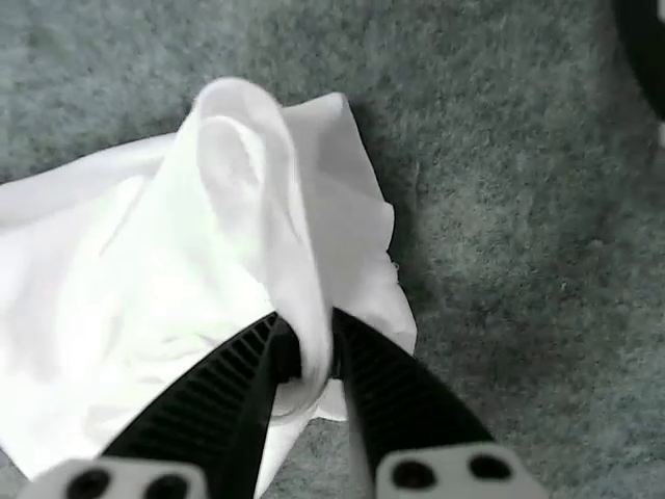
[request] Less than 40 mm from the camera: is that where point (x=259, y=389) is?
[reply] No.
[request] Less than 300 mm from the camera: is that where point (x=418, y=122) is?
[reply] Yes.
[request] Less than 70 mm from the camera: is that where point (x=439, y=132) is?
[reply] No.
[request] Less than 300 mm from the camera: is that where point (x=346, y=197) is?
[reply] Yes.
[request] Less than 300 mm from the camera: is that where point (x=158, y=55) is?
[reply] Yes.
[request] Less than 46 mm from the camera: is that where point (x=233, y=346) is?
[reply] No.
